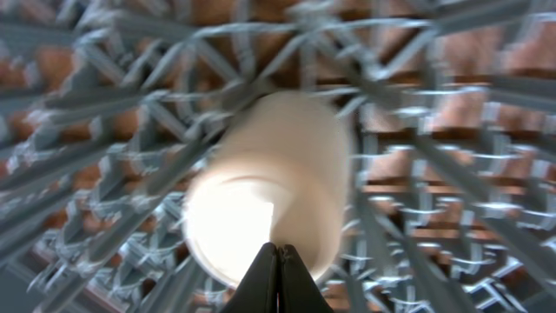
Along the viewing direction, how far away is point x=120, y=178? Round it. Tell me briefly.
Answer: Estimated at 0.22 m.
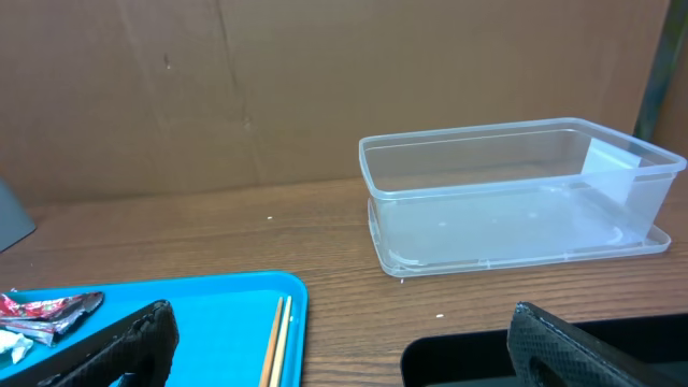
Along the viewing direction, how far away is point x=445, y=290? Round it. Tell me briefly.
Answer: Estimated at 0.36 m.
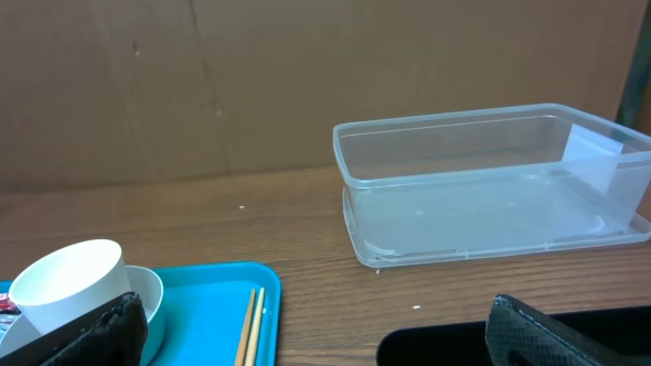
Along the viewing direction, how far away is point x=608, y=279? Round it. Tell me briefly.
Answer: Estimated at 0.34 m.
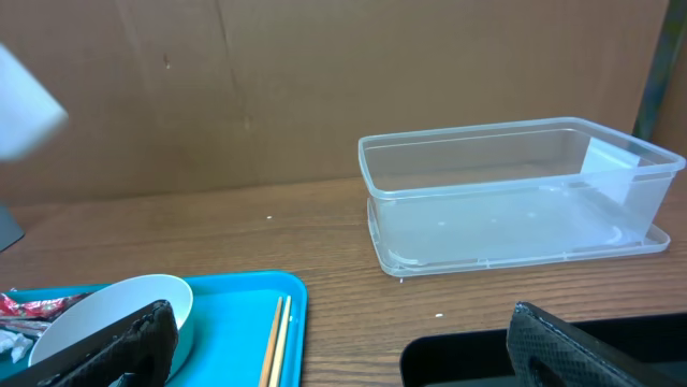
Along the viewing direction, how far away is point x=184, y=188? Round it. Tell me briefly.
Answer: Estimated at 0.65 m.
